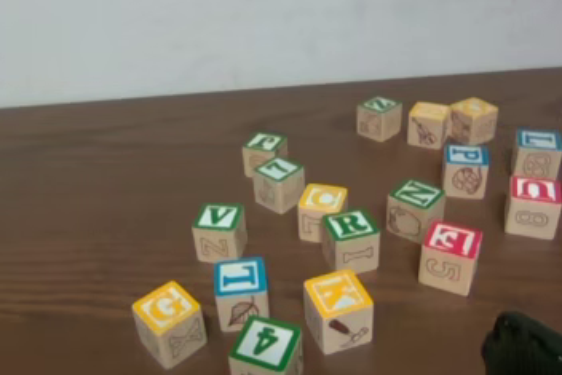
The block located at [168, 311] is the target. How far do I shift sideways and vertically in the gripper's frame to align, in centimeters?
3.3 cm left / 13.3 cm down
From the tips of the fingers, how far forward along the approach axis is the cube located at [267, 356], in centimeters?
11.8 cm
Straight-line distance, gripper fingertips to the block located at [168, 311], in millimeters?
205 mm
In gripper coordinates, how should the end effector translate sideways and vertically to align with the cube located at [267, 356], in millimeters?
21 mm right / 130 mm down
